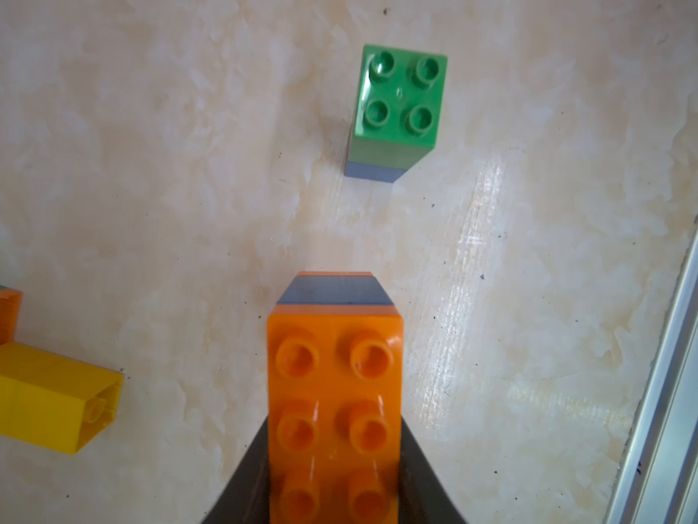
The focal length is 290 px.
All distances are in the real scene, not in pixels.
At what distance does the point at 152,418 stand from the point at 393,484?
7.64 inches

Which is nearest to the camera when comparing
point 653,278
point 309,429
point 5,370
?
point 309,429

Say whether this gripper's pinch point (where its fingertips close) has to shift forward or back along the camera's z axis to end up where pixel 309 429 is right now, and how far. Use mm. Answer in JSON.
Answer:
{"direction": "back", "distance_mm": 25}

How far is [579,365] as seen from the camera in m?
0.206

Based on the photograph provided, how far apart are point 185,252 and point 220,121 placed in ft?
0.269

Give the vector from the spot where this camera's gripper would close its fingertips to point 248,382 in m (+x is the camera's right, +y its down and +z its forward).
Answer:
(-0.063, 0.027, 0.099)

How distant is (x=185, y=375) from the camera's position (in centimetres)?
19.2

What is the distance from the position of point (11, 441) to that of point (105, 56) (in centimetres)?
25.0

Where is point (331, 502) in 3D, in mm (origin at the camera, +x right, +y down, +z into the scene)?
(-4, 55, 72)

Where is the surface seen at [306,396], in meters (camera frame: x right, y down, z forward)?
(-0.011, 0.030, 0.071)

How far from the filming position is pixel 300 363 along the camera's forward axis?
70mm

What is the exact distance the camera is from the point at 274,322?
7.0cm

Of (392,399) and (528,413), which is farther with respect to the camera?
(528,413)

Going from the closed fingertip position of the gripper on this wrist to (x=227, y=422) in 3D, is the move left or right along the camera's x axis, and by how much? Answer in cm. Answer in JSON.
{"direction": "left", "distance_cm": 7.8}

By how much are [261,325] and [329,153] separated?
113mm

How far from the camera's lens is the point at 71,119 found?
0.572ft

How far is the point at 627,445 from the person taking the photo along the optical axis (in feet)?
0.699

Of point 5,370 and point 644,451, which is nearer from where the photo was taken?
point 5,370

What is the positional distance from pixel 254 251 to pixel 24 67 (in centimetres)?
17.9

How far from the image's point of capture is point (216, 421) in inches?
7.72

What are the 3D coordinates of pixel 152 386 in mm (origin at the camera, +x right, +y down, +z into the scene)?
(-133, 78, 192)

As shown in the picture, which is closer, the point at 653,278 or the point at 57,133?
the point at 57,133

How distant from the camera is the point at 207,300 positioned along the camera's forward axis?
0.619 feet

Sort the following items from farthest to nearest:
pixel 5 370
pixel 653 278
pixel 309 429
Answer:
pixel 653 278, pixel 5 370, pixel 309 429

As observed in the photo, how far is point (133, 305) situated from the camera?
0.186 metres

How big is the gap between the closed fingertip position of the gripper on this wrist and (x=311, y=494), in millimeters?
27

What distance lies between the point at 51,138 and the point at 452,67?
25.7cm
